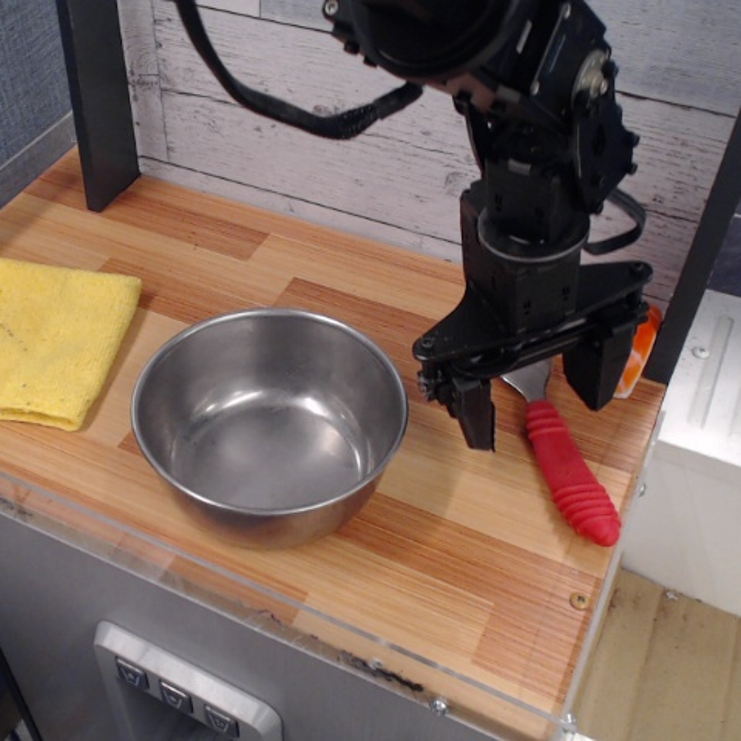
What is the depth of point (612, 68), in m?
0.293
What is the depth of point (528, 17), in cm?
26.0
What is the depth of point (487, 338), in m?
0.373
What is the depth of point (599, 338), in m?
0.390
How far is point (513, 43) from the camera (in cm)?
25.9
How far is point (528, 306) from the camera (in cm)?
36.1
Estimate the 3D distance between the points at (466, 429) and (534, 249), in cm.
9.4
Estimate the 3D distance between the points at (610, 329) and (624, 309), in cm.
1.1
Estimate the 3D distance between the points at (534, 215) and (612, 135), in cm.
3.6
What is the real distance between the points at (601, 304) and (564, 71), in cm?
12.7
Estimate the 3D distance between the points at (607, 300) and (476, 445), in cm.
8.2
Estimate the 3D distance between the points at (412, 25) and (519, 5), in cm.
2.6
